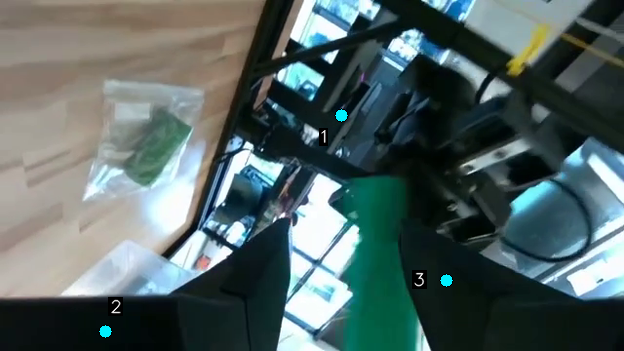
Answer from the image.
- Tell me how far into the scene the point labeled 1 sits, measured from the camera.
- The point labeled 1 sits about 106.2 cm away.
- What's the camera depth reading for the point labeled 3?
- 7.4 cm, roughly.
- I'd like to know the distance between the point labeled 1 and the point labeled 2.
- About 105.5 cm apart.
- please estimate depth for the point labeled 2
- It's 3.6 cm away.
